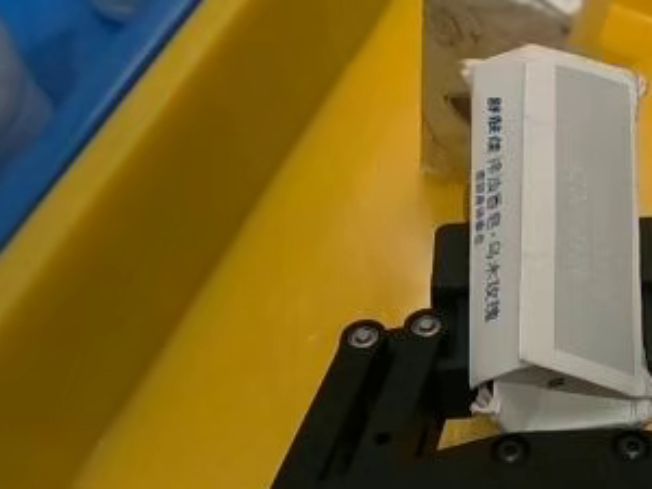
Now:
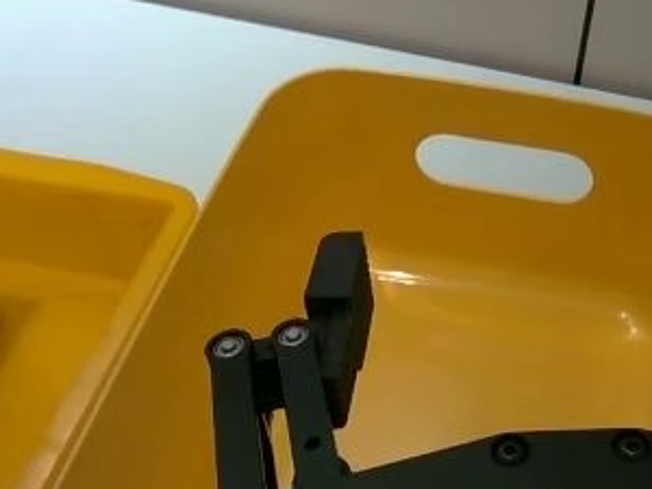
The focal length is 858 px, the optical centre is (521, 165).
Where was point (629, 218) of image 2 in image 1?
out of view
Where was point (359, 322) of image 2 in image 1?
on the gripper
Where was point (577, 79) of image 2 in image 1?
out of view
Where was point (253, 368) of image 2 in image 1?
on the gripper
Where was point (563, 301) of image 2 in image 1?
out of view
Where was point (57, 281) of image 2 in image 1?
out of view
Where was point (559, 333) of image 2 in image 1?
out of view
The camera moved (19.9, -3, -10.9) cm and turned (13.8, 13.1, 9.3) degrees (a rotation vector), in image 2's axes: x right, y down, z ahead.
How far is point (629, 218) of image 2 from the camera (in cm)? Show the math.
Match in image 1: out of view, so can't triangulate
Depth ≈ 39.7 cm
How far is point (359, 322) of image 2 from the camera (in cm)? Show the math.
Match in image 1: it moves with the camera, so can't triangulate
Depth ≈ 16.7 cm
